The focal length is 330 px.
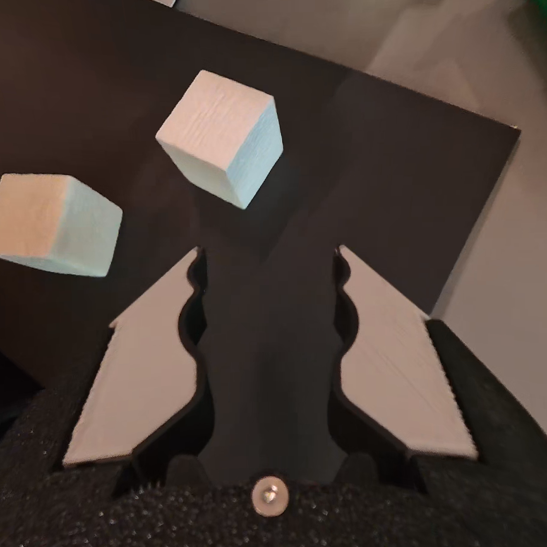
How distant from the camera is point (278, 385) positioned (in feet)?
0.643

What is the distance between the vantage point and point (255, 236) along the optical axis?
8.63 inches

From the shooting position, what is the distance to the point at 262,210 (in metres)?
0.223

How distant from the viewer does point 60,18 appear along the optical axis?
0.280m

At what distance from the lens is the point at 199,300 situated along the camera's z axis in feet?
0.336

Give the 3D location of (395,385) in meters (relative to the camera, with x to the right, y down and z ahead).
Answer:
(0.027, 0.025, 0.074)

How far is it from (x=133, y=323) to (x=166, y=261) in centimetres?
13.9

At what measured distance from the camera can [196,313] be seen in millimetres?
102

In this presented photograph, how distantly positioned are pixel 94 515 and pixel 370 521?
41mm

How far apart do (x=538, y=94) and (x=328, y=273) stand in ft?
0.579

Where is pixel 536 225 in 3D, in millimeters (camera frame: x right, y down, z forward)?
(159, -28, 204)

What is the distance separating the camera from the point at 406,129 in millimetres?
221

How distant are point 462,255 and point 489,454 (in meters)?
0.172

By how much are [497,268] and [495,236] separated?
0.065ft

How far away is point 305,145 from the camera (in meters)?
0.229

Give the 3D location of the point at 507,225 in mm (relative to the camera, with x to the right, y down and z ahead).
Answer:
(143, -29, 207)

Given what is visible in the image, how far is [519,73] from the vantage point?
221 mm

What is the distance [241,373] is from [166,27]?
0.884 feet
